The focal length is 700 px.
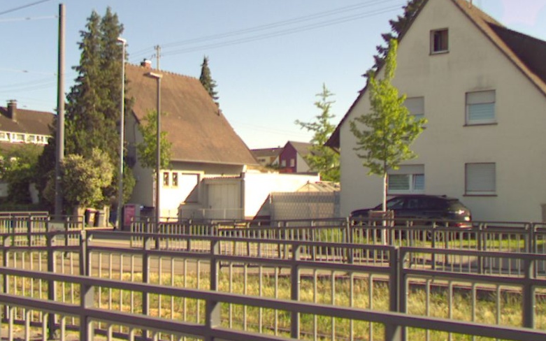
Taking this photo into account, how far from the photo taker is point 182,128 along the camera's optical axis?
41354 mm

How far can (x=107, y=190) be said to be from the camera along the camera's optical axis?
34754 millimetres

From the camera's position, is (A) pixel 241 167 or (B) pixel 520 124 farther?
(A) pixel 241 167

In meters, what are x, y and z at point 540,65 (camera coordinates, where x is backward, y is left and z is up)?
(-29.68, -10.51, 4.09)

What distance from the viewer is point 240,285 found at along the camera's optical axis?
37.7ft

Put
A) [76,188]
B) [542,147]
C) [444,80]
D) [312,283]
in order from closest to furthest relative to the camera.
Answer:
[312,283]
[542,147]
[444,80]
[76,188]

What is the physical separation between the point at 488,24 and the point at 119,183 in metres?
17.1

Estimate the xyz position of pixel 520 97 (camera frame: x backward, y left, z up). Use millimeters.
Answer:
(-27298, -8980, 2617)

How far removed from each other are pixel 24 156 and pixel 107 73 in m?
28.6

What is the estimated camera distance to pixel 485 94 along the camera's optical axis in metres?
28.1

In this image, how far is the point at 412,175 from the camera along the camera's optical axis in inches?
1165

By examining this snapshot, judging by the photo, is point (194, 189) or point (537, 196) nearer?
point (537, 196)

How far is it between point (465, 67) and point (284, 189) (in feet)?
54.9

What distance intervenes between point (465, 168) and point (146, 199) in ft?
56.0

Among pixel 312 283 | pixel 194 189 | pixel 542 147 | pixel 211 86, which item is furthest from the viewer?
pixel 211 86

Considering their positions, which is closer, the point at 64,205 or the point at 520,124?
the point at 520,124

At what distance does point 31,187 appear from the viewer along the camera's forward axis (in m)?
43.3

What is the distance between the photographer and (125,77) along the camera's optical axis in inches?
1511

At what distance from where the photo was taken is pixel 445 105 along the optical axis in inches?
1133

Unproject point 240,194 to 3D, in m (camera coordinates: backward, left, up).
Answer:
(-39.50, 1.94, -1.34)

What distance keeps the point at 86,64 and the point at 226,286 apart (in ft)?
89.9

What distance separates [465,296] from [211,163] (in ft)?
102

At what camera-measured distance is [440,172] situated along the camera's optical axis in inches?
1134
